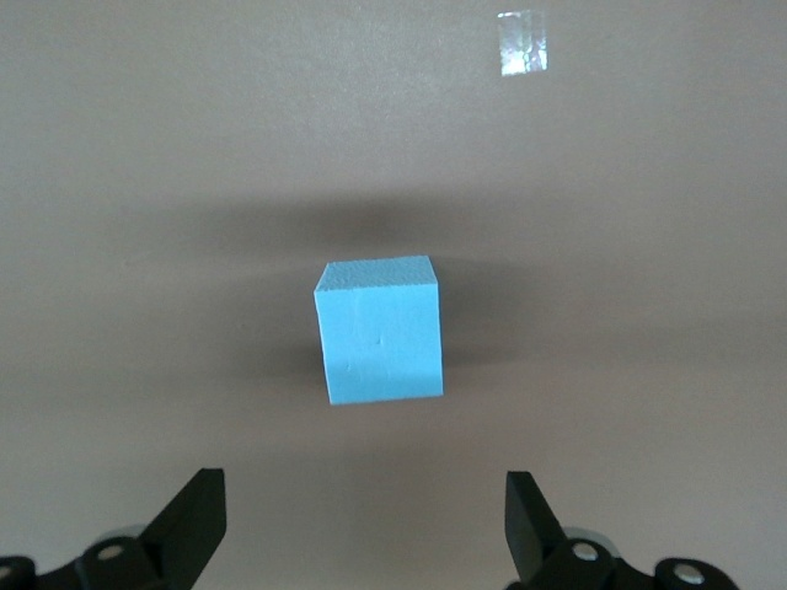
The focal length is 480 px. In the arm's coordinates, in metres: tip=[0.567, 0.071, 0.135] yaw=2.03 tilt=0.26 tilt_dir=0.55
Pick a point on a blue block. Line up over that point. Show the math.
Blue block: at (380, 330)
Spot straight below the gripper: (372, 364)
Offset right in the image ≈ 0.005 m
Offset up in the image ≈ 0.019 m
Image right, in the arm's axes = (cos(yaw), sin(yaw)) = (cos(2.03), sin(2.03)) = (-0.443, 0.896)
Image up, in the arm's axes = (-sin(yaw), cos(yaw)) = (-0.896, -0.443)
Move = offset right × image right + offset up × image up = 0.005 × (-0.443, 0.896) + 0.019 × (-0.896, -0.443) = (-0.019, -0.004) m
New position = tip + move = (0.567, 0.071) + (-0.019, -0.004) = (0.548, 0.067) m
Distance to move = √((-0.019)² + (-0.004)²) = 0.019 m
Lined up before the move (within 0.02 m)? 0.019 < 0.02, so yes
